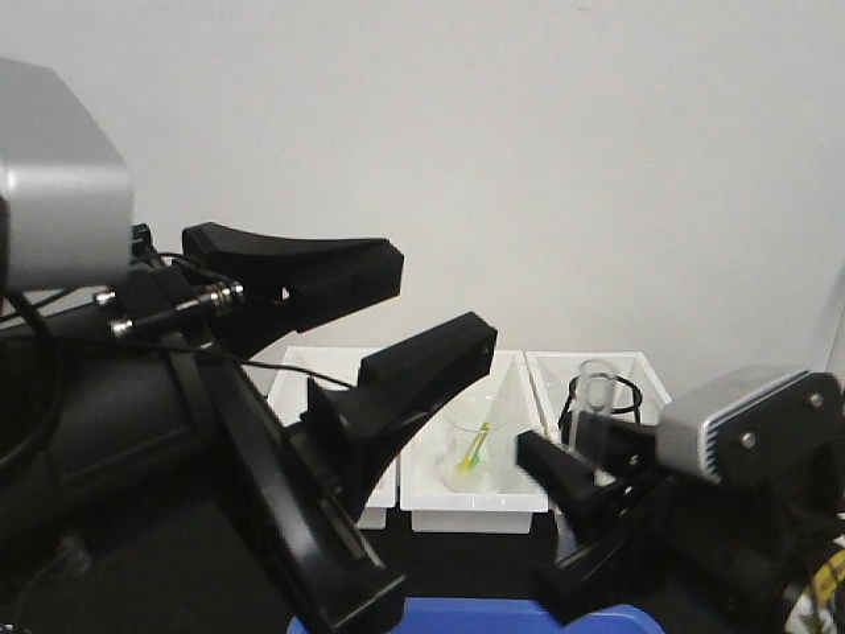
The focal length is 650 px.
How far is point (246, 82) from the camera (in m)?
0.79
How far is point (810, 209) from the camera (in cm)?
83.9
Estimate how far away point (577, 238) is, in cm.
85.7
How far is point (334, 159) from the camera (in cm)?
82.1
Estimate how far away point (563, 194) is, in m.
0.83
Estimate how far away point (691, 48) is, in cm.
76.2
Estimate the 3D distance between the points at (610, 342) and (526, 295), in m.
0.14
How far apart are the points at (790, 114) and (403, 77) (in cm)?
47.2
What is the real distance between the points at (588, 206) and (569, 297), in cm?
12.8
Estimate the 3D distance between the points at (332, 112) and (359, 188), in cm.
9.8
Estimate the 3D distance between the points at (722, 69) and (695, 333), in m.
0.35
